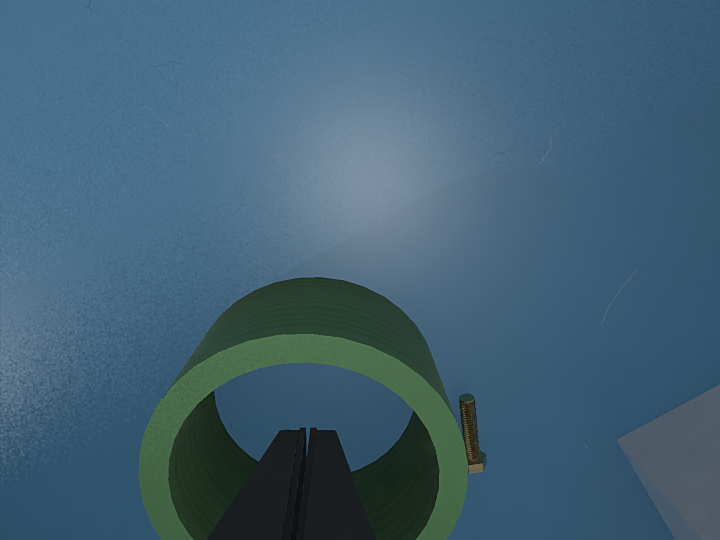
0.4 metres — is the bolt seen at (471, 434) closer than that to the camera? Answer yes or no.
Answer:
yes
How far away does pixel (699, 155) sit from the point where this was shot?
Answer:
0.160 metres
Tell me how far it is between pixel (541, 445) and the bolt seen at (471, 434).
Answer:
0.033 metres
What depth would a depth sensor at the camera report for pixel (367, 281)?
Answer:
0.169 metres
